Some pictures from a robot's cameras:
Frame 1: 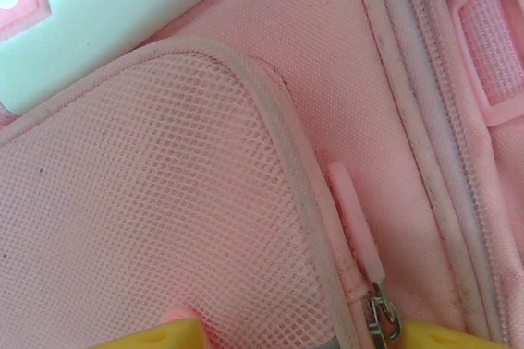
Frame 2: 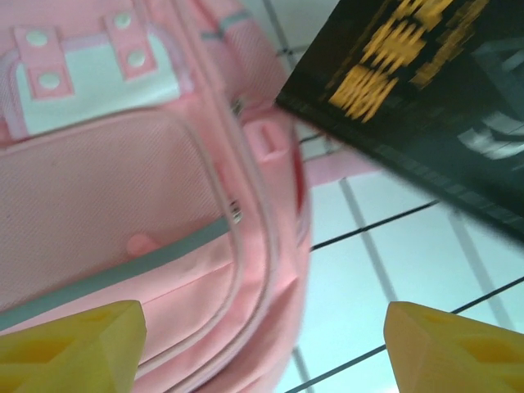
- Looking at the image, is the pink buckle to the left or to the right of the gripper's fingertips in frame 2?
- left
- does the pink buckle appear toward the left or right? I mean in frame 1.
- right
